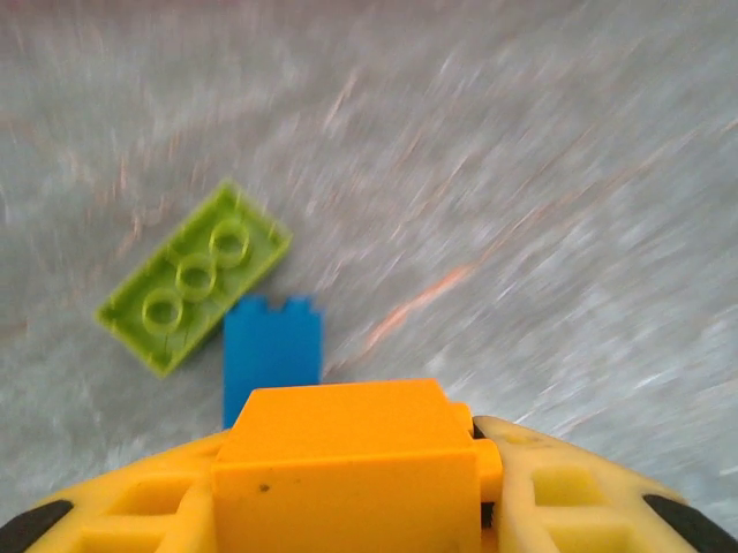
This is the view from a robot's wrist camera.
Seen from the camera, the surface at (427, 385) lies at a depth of 8 cm.
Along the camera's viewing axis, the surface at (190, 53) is 19 cm out.
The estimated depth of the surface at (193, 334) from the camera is 16 cm.
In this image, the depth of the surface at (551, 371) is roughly 20 cm.
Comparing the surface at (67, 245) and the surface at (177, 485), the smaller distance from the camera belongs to the surface at (177, 485).
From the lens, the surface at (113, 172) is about 18 cm away.
